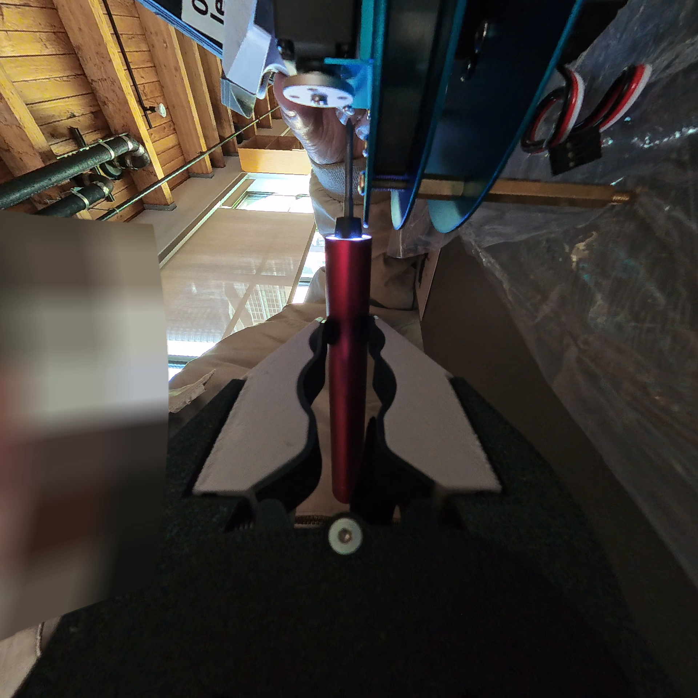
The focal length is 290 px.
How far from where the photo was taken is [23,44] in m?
2.183

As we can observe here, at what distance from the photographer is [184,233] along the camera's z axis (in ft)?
10.205

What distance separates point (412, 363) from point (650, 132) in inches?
3.50

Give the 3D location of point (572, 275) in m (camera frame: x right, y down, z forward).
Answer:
(0.079, -0.026, 0.104)

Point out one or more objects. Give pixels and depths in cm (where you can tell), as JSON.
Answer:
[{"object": "red screwdriver", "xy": [347, 377], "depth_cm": 14.3}, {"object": "white servo horn", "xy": [317, 94], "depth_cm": 8.2}, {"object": "clear plastic bag", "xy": [604, 340]}, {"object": "blue bracket", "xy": [358, 75], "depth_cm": 7.7}, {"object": "brass standoff", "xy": [494, 192]}]

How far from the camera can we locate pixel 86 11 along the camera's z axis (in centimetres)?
238.5

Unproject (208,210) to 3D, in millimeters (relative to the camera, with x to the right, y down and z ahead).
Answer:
(-1692, -1671, 3537)

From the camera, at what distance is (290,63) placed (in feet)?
0.257

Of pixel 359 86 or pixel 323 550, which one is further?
pixel 359 86

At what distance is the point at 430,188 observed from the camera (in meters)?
0.090

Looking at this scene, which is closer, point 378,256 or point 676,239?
point 676,239

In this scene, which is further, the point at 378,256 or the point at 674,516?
the point at 378,256

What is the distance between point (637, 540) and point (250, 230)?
3780 mm

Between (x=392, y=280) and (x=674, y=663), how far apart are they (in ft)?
1.156

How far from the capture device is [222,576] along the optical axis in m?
0.047

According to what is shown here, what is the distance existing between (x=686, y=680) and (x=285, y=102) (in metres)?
0.254

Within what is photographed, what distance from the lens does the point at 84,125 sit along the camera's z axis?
2.687 meters

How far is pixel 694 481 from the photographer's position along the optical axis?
2.45 inches
